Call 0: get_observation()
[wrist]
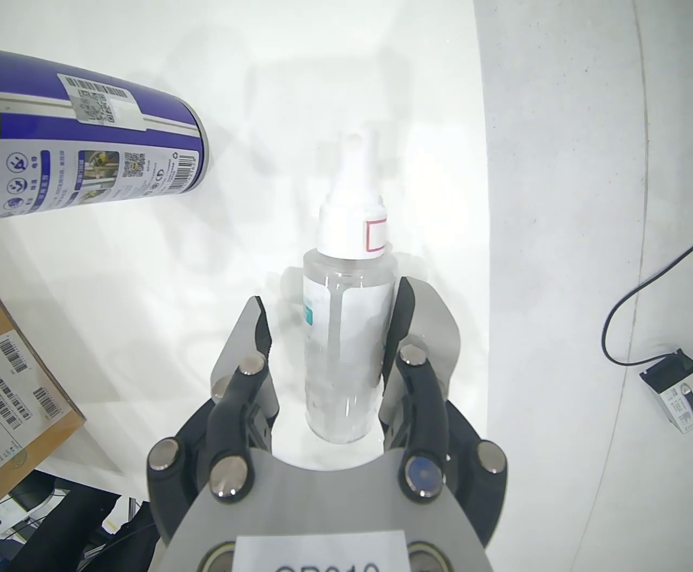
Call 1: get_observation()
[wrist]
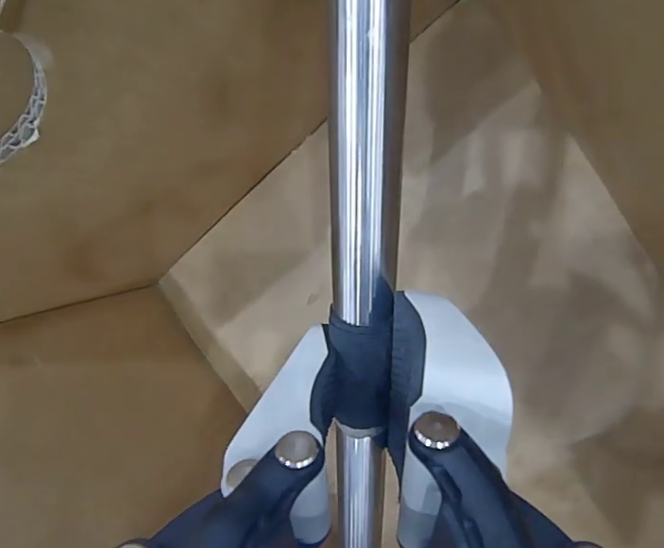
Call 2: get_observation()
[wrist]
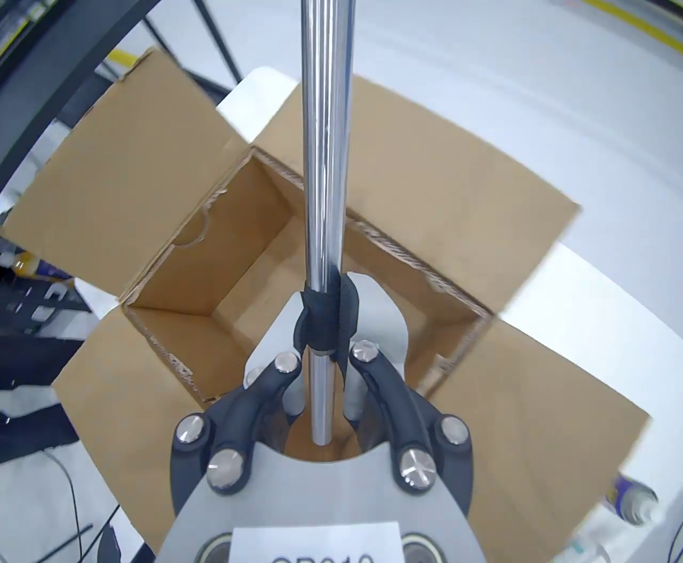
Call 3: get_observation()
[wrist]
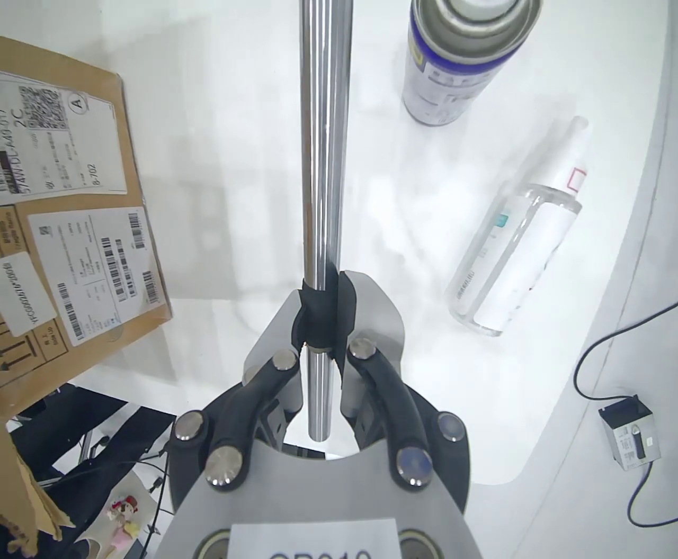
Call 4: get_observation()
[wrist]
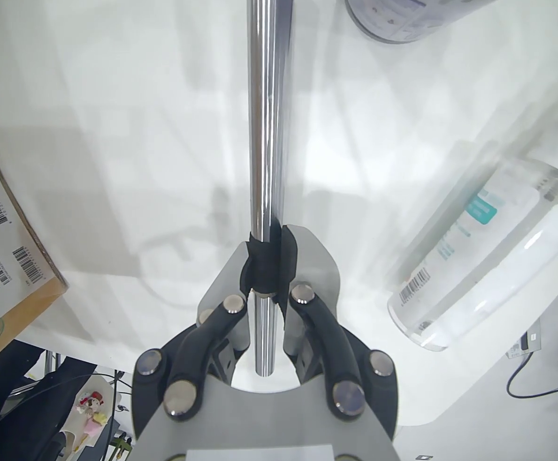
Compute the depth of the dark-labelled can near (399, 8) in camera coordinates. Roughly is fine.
Roughly 2 inches
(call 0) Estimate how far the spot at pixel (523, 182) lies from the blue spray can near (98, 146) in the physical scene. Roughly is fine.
Roughly 28 inches
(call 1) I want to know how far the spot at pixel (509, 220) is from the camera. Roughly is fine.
Roughly 8 inches
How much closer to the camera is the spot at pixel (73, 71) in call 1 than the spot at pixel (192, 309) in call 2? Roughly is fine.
10 inches
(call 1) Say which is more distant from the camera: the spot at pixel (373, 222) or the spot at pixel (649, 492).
The spot at pixel (649, 492)
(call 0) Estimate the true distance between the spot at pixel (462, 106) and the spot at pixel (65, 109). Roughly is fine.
Roughly 5 inches
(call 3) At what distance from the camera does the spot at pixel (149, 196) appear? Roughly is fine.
Roughly 10 inches
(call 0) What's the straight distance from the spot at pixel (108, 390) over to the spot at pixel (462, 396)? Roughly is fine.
Roughly 12 inches
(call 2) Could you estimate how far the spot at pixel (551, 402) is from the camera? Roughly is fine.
Roughly 7 inches
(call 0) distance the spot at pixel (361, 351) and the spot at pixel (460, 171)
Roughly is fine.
Roughly 3 inches
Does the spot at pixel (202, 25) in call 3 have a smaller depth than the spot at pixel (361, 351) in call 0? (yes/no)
No
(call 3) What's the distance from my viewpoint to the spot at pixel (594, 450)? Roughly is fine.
Roughly 30 inches
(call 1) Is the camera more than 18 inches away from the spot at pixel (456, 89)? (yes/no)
No
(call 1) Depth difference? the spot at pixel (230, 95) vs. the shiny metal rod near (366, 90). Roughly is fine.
Roughly 3 inches
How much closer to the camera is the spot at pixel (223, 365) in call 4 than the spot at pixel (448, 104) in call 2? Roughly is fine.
41 inches
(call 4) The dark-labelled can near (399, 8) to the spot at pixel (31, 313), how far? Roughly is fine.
Roughly 12 inches
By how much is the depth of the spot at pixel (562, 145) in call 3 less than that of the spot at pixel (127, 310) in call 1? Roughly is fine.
5 inches
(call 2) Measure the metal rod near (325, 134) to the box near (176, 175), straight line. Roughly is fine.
Roughly 10 inches
